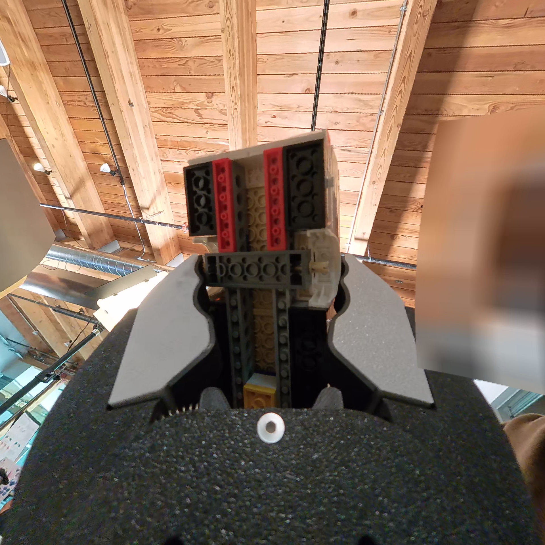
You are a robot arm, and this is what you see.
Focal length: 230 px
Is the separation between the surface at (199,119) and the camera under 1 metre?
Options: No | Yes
No
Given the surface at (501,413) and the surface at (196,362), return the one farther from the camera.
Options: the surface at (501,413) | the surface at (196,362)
the surface at (501,413)
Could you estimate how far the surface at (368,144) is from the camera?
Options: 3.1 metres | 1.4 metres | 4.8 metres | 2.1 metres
2.1 metres
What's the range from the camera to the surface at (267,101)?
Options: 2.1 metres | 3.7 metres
2.1 metres
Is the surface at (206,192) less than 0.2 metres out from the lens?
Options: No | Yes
Yes
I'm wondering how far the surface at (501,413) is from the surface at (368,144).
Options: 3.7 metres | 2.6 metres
2.6 metres
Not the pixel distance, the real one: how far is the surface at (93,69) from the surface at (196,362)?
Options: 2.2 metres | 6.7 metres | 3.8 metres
3.8 metres
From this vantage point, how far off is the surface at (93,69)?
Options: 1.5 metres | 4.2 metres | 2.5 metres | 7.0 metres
2.5 metres
